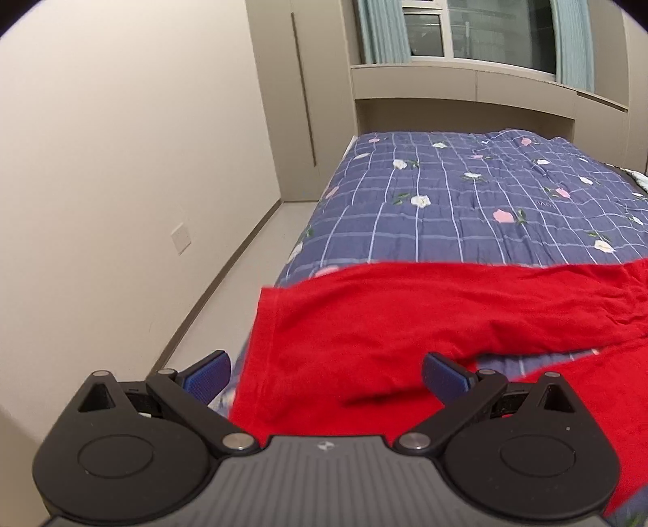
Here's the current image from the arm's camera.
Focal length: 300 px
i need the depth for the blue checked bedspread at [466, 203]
~53.1 centimeters

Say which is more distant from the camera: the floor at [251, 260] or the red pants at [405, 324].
the floor

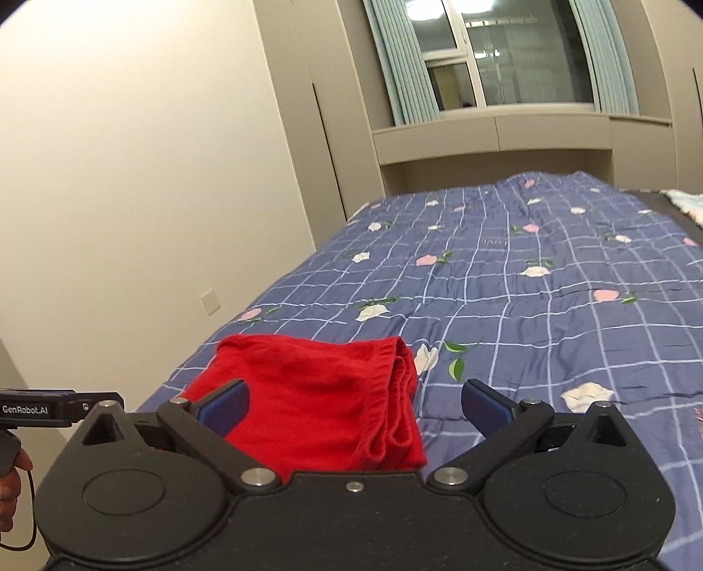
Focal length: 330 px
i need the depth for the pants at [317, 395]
~30.3 centimeters

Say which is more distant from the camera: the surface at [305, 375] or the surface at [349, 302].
the surface at [349, 302]

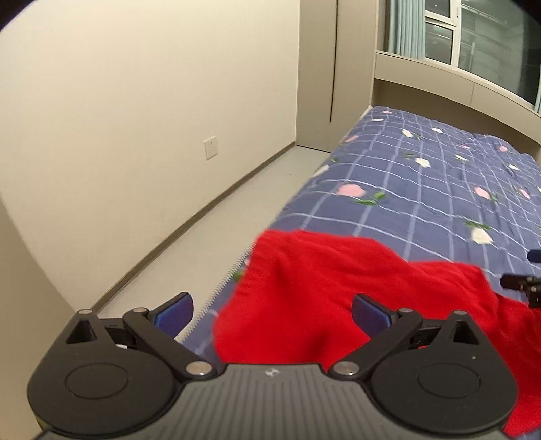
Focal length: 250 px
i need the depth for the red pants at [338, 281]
~21.4 centimeters

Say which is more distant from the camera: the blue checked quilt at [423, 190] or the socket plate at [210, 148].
the socket plate

